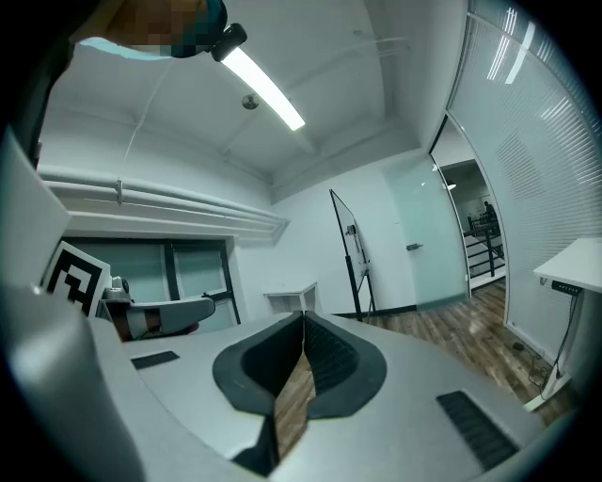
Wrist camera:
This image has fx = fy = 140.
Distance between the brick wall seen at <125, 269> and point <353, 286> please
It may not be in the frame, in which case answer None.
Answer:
None
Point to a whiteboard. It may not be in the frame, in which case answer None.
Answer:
<350, 252>
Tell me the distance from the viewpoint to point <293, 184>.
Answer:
Approx. 296 cm
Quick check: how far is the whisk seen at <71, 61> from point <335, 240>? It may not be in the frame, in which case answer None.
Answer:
None
